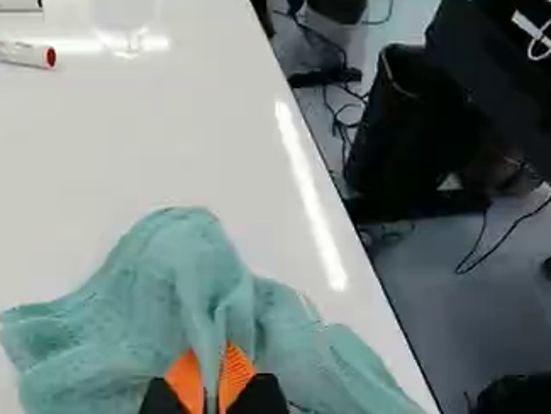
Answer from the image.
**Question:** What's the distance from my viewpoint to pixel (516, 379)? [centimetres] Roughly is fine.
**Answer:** 93 centimetres

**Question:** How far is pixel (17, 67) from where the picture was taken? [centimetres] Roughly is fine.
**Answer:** 37 centimetres

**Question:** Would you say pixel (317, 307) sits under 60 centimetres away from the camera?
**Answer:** Yes

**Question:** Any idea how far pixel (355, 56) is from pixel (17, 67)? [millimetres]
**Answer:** 1880 millimetres

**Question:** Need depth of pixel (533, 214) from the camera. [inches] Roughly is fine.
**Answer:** 62 inches

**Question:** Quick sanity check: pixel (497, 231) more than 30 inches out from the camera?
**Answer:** Yes

